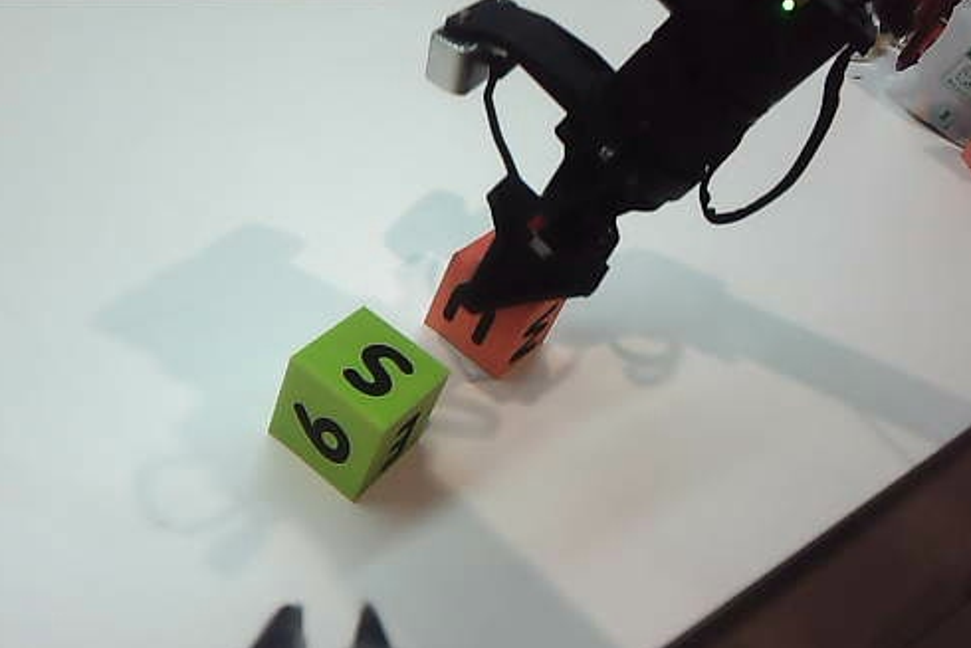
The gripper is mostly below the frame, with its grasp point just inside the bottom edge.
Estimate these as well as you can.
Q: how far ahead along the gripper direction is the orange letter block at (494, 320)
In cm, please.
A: The along-axis distance from the fingertips to the orange letter block at (494, 320) works out to 31.8 cm.
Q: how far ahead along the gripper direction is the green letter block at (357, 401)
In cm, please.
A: The along-axis distance from the fingertips to the green letter block at (357, 401) works out to 21.9 cm.
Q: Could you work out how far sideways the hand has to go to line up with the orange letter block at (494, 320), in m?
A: Compared with the fingertips, the orange letter block at (494, 320) sits off to the side by 0.045 m right.
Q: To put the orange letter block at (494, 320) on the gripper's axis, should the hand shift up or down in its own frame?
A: In the gripper's frame, pointing straight at the orange letter block at (494, 320) requires the gripper to move down.
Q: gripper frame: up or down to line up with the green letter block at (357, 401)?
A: In gripper coordinates, pointing straight at the green letter block at (357, 401) requires the gripper to move down.
